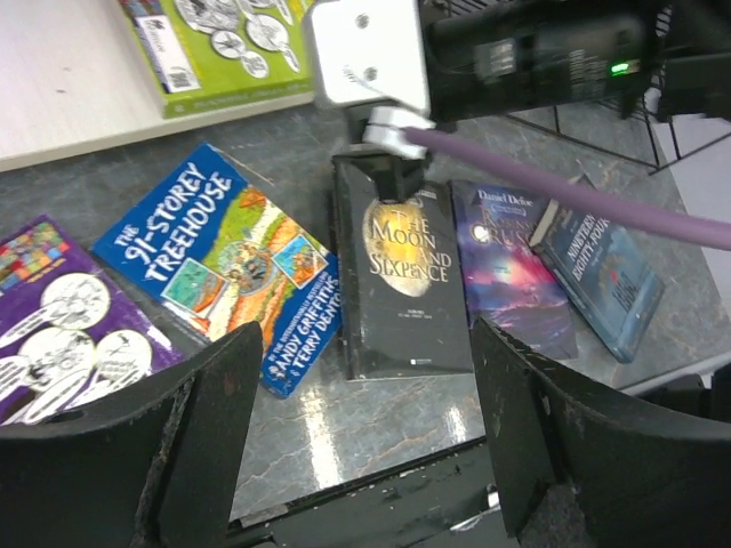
From where the camera sits, does the spot at column 144, row 324 lie nearer than the spot at column 698, row 290? True or false?
Answer:
true
Please estimate how far the purple cartoon paperback located at column 69, row 331 lies from the spot at column 600, row 459.
Answer:
It comes to 362 mm.
Which is closest to the camera between the spot at column 424, row 272 and the spot at column 66, row 297?
Answer:
The spot at column 66, row 297 is in front.
Need depth of the spot at column 64, row 291 from the camera.
Answer:
328 mm.
How much more distant from the viewpoint is the purple cartoon paperback located at column 69, row 331 than the spot at column 674, row 430?
Answer:
Estimated 263 mm.
